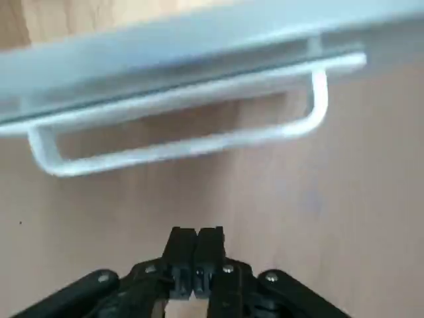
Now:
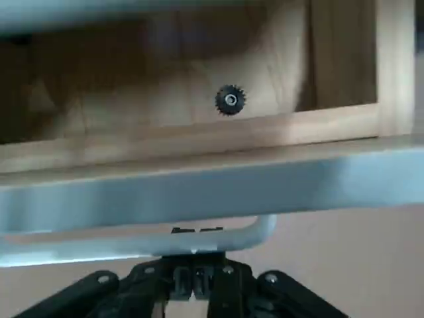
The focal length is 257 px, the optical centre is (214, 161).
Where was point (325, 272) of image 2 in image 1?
[351, 190]
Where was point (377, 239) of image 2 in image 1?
[402, 150]
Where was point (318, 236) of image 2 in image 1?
[341, 152]
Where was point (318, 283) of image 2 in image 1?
[345, 202]
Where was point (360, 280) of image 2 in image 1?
[387, 195]
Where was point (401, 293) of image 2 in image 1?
out of view
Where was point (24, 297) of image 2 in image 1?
[51, 241]
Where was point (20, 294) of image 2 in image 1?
[46, 238]
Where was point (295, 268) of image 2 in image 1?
[320, 188]
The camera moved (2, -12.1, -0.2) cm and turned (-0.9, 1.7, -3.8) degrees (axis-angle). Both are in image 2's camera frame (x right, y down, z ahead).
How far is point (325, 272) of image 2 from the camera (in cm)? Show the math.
In image 1: (351, 190)
Lens distortion: small
With the camera's turn undone = (351, 190) rotated by (0.9, -1.7, 3.8) degrees = (339, 194)
Shift in y = 194 - 272 = -78 px
Pixels from centre = 194 - 161 = 33 px
Depth = (focal length * move down - pixels from centre * move ahead) / shift = (257 * (-12.1) - 33 * (-0.2)) / (-78) = (-3109.7 - (-6.6)) / (-78) = -3103.1 / (-78) = 39.8 cm
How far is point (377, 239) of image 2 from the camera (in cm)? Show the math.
In image 1: (402, 150)
Lens distortion: small
With the camera's turn undone = (402, 150) rotated by (0.9, -1.7, 3.8) degrees = (391, 158)
Shift in y = 158 - 239 = -81 px
Pixels from centre = 158 - 161 = -3 px
Depth = (focal length * move down - pixels from centre * move ahead) / shift = (257 * (-12.1) - (-3) * (-0.2)) / (-81) = (-3109.7 - 0.6) / (-81) = -3110.3 / (-81) = 38.4 cm
